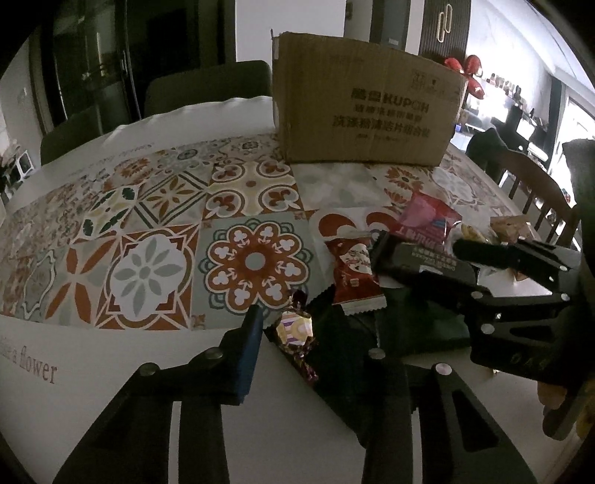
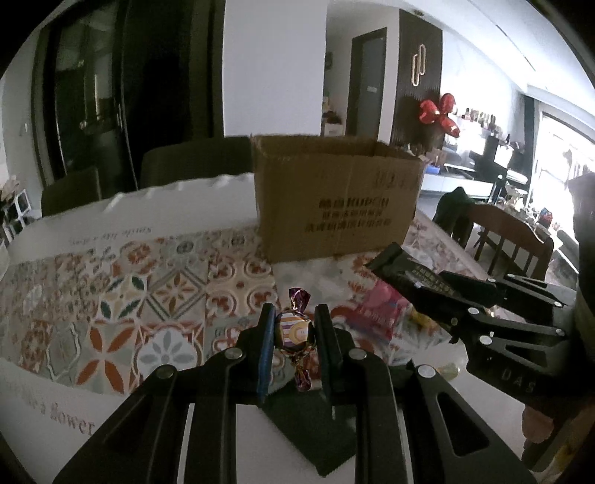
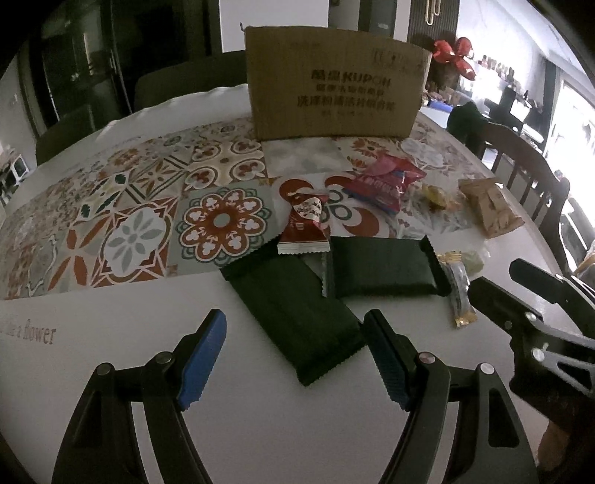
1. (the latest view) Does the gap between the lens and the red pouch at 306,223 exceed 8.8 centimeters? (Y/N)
Y.
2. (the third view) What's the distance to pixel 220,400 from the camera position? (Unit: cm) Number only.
10.5
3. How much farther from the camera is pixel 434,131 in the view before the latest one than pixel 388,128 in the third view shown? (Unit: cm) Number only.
172.7
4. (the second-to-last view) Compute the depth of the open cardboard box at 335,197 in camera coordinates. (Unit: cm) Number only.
27.3
